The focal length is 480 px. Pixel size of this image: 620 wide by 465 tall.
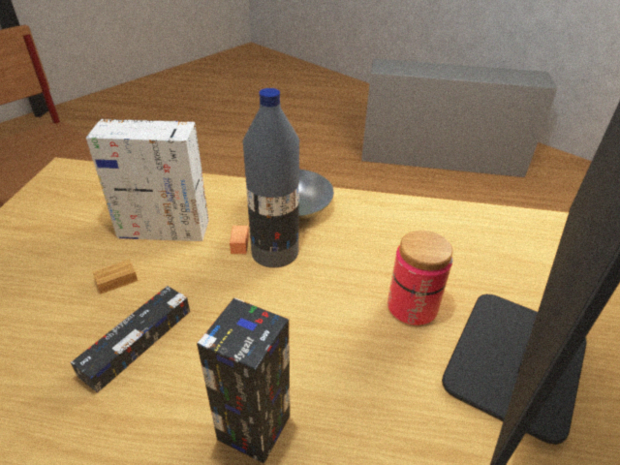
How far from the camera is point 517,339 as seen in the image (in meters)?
0.736

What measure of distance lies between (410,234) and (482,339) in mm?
196

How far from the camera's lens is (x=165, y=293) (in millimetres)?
758

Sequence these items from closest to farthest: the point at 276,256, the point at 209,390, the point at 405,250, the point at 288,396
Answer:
the point at 209,390, the point at 288,396, the point at 405,250, the point at 276,256

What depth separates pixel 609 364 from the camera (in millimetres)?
716

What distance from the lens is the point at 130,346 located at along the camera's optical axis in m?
0.682

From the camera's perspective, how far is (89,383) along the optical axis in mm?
656

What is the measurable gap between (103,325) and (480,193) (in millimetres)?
2159

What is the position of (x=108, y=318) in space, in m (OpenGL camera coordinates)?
(-0.322, -0.137, -0.763)

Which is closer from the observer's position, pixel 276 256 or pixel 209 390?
pixel 209 390

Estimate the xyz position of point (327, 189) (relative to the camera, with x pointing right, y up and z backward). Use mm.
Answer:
(37, 90, -995)

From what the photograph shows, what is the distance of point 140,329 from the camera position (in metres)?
0.701

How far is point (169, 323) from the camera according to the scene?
738mm

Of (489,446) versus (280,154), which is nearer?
(489,446)

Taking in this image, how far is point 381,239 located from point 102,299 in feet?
1.670

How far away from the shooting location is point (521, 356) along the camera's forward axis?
2.334 ft

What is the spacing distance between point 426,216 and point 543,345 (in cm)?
56.8
